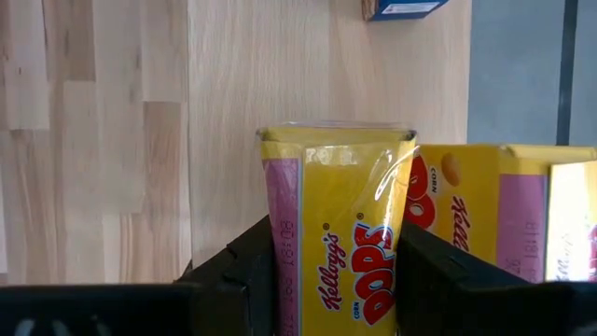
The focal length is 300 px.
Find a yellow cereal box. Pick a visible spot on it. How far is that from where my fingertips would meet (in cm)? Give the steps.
Where the fingertips would meet: at (334, 219), depth ≈ 10.9 cm
Yellow cereal box: at (337, 167), depth ≈ 7.3 cm
Forward = object depth - fingertip depth = 7.3 - 10.9 = -3.6 cm
Right of the fingertips ≈ -0.3 cm
Down from the fingertips ≈ -1.9 cm
Distance = √(forward² + right² + down²) = √((-3.6)² + (-0.3)² + (-1.9)²) = 4.1 cm
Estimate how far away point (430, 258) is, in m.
0.068
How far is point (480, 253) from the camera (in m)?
0.100
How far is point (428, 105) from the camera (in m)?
0.217
